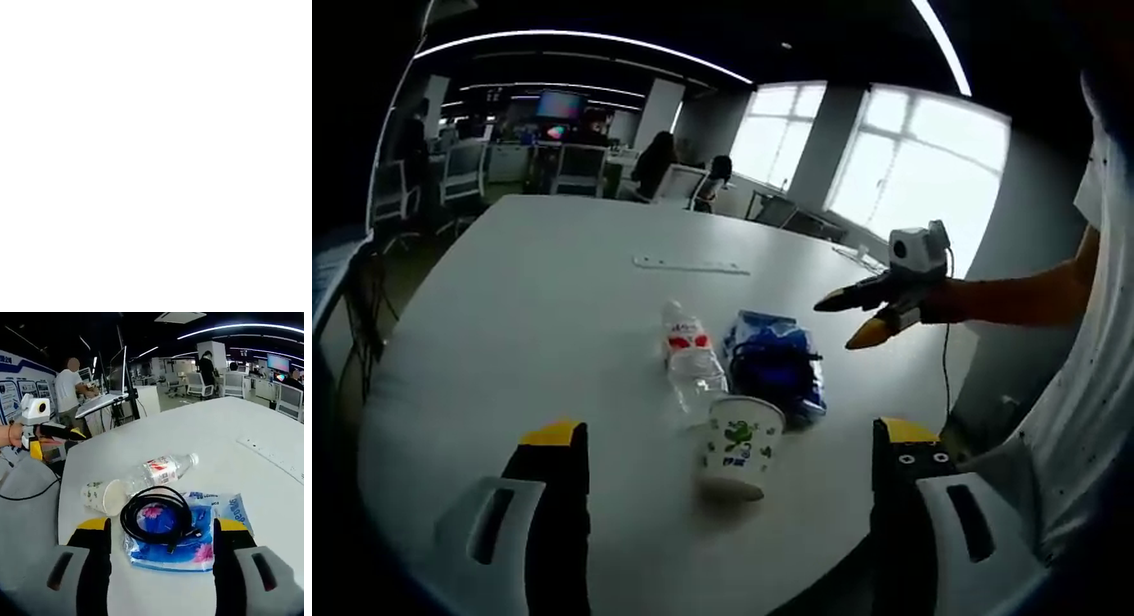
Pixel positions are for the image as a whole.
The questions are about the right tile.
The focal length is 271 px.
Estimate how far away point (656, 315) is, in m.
0.40
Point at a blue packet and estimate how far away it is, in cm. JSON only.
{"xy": [777, 364], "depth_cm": 34.7}
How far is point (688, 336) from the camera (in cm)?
29.8
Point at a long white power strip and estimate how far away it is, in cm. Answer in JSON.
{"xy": [692, 266], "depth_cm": 60.8}
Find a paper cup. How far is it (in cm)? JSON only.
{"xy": [738, 446], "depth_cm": 19.4}
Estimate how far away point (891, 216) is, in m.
2.23
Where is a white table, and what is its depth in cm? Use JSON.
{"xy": [544, 320], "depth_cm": 30.3}
